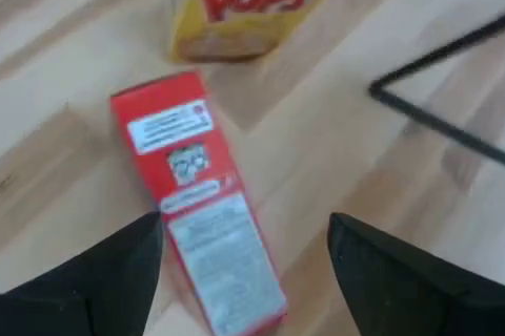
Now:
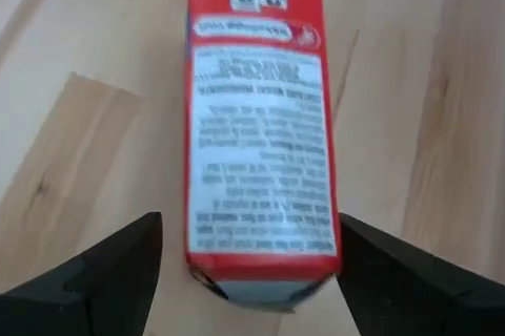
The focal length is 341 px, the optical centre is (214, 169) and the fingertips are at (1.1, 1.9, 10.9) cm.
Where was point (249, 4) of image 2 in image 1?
[187, 176]
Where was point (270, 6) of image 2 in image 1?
[200, 171]
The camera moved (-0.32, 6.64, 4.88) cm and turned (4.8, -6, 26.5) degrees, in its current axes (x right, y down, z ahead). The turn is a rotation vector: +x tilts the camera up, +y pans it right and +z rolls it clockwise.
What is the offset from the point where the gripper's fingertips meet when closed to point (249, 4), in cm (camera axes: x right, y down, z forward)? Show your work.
Match in image 1: (187, 176)
Lens distortion: small
Corrected for the turn = (187, 176) rotated by (-4.8, 6, -26.5) degrees = (234, 207)
Shift in y = 207 − 4 = 203 px
Pixels from centre = 207 − 169 = 38 px
Depth = (focal length × move down − pixels from centre × move ahead) / shift = (341 × 6.64 − 38 × 4.88) / 203 = (2264.24 − 185.44) / 203 = 2078.8 / 203 = 10.2 cm
Right of the camera = (x − centre x) × depth / focal length = (249 − 214) × 10.2 / 341 = 1.0 cm
Down from the camera = (y − centre y) × depth / focal length = (4 − 169) × 10.2 / 341 = -4.9 cm
Offset = (right, down, depth) − fingertips = (1.0, -4.9, 10.2) − (1.1, 1.9, 10.9) = (-0.1, -6.8, -0.7) cm
Would closing now pinch that exact spot? no
